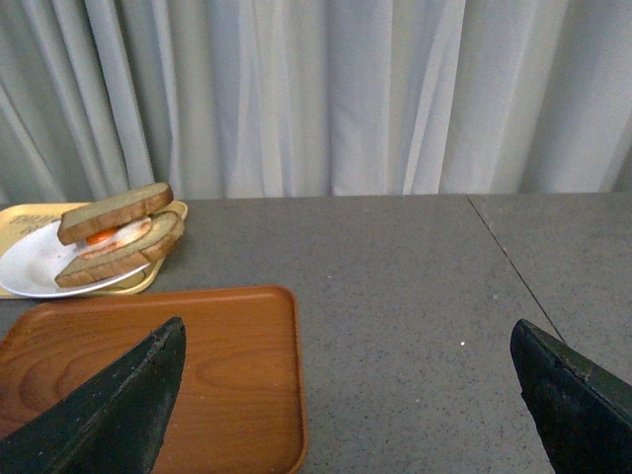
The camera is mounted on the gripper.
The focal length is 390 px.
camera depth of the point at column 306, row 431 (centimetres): 32.4
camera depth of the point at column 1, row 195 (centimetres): 69.1
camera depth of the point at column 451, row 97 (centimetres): 56.6
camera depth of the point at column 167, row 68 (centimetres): 55.1
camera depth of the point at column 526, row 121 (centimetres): 63.2
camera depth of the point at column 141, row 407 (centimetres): 7.8
